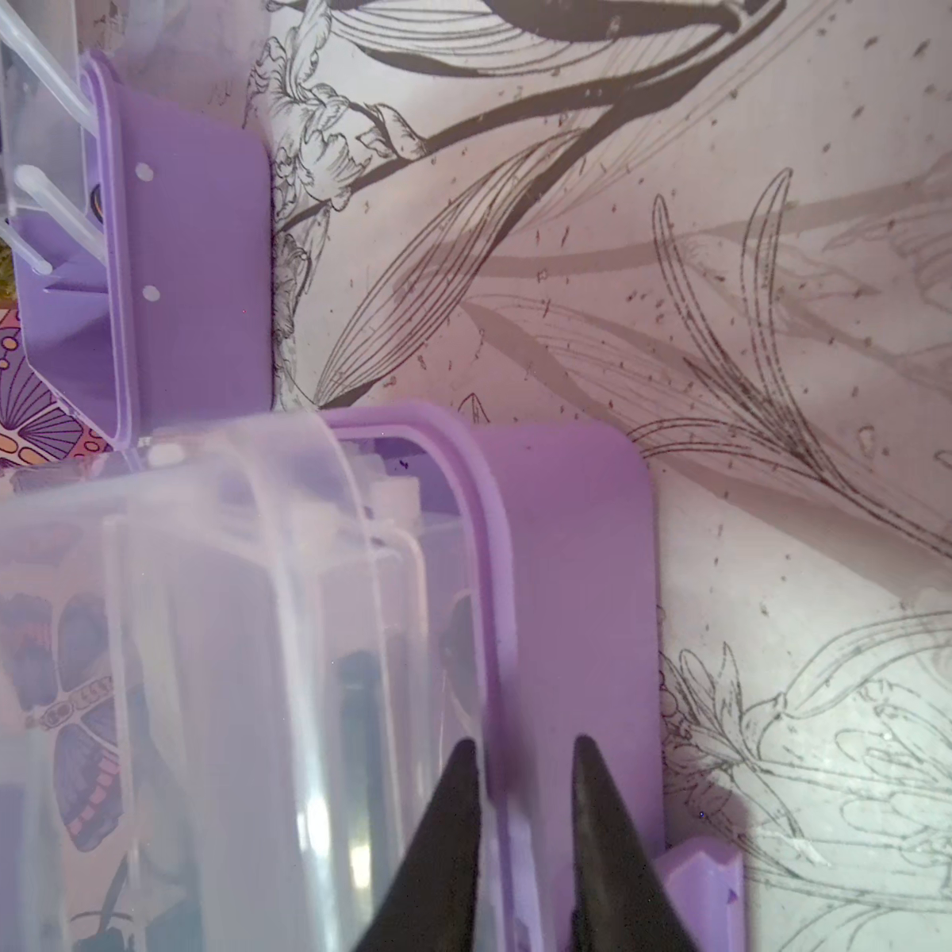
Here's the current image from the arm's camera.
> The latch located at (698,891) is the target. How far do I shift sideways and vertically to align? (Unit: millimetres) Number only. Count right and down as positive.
(+45, +64)
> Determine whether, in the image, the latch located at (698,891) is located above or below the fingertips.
below
